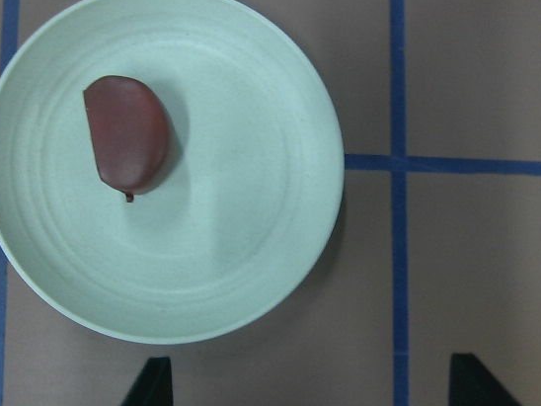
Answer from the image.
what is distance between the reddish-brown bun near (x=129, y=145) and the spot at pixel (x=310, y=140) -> 10.4 centimeters.
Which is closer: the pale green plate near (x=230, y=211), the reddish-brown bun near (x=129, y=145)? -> The reddish-brown bun.
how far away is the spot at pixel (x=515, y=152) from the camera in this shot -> 29.3 centimeters.
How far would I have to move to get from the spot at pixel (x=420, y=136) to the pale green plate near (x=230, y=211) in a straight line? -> 12.9 centimeters.
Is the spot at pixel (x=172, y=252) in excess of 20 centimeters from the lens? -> Yes.
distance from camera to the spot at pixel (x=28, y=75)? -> 25.3 centimeters.
